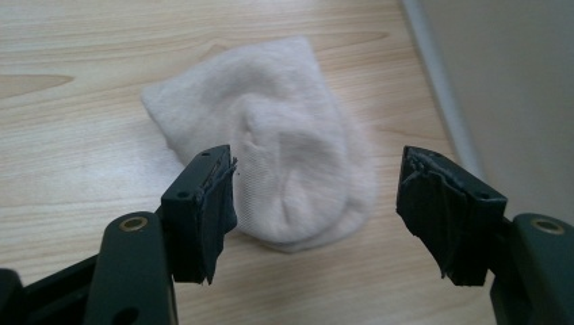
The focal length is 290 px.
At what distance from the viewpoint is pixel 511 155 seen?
16.9 cm

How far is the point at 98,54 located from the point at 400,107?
165mm

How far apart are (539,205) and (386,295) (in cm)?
10.4

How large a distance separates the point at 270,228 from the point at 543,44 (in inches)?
7.15

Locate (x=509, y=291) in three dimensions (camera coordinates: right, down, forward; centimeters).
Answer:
(4.9, 2.8, 6.4)

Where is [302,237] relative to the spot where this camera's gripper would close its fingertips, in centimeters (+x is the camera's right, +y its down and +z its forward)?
(-0.3, 3.3, 2.7)

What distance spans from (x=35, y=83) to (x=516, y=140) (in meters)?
0.26

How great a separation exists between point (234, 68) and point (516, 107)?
16.6 centimetres

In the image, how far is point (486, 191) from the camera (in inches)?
2.79

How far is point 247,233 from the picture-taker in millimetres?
136

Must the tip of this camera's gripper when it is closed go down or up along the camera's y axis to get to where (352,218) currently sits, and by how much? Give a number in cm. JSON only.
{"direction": "down", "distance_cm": 2.6}

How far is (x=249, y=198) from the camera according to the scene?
0.13 m

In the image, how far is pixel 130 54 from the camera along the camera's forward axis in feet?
0.50

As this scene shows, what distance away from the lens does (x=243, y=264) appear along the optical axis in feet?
0.45

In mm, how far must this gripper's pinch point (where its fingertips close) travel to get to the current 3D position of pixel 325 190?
33

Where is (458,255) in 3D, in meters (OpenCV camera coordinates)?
(0.043, 0.023, 0.073)

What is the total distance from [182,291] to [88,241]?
4.7 cm

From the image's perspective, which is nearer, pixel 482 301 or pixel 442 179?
pixel 442 179

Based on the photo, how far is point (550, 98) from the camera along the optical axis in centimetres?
16.5

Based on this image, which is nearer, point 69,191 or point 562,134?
point 69,191

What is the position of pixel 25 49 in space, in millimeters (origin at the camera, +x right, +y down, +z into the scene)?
(-129, -56, 144)

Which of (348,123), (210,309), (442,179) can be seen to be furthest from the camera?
(348,123)

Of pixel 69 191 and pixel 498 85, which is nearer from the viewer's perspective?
pixel 69 191

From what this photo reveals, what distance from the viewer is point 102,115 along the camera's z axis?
0.14 m

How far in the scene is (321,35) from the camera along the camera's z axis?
0.567ft

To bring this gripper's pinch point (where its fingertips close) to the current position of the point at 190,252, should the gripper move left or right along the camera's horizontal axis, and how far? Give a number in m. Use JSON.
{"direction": "left", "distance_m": 0.033}

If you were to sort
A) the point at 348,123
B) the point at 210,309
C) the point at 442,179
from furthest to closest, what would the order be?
the point at 348,123, the point at 210,309, the point at 442,179
